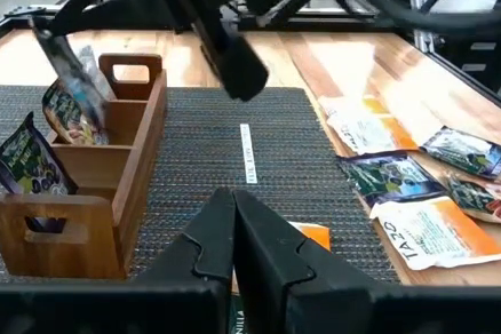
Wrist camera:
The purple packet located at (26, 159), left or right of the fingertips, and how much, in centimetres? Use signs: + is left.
+12.9

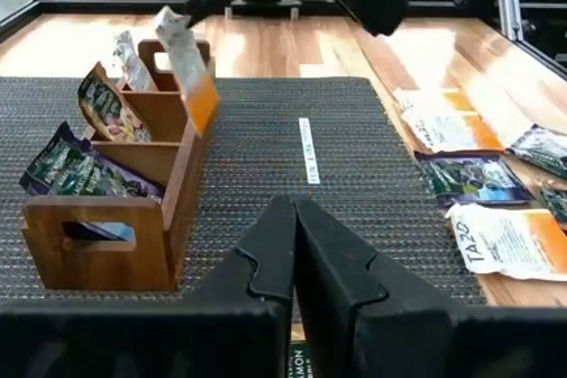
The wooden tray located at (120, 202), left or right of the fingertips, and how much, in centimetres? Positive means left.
+8.3

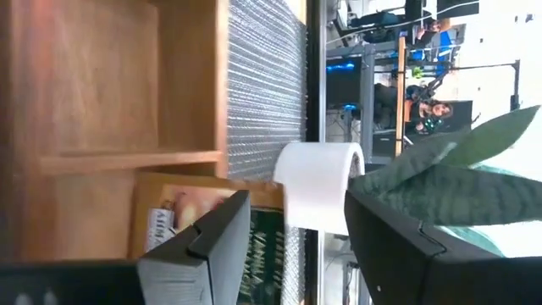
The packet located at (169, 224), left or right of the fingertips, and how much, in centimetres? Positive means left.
+5.9

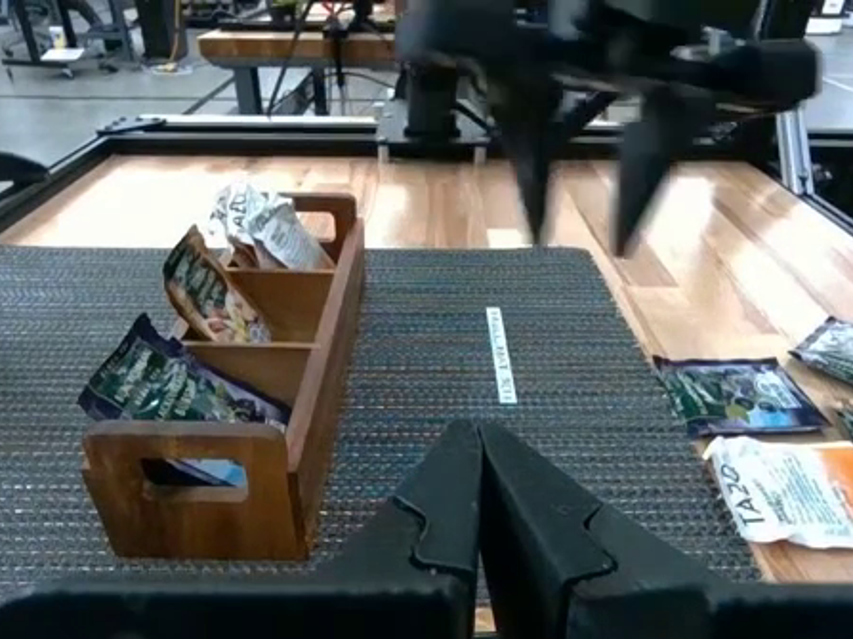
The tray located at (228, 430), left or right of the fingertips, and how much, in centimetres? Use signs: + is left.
+8.6

